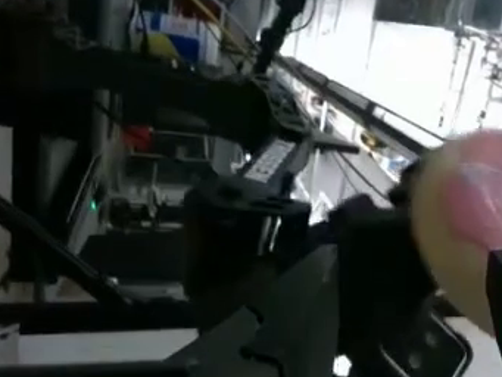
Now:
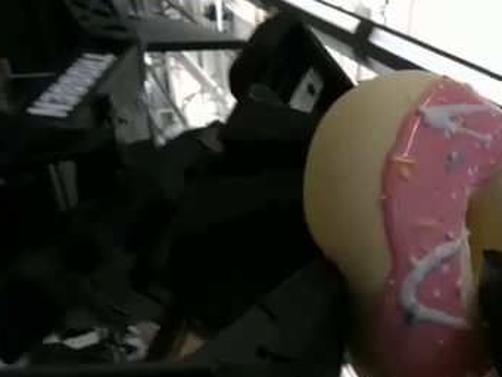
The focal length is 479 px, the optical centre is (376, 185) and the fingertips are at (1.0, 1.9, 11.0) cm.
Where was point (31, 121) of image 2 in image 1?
[247, 182]
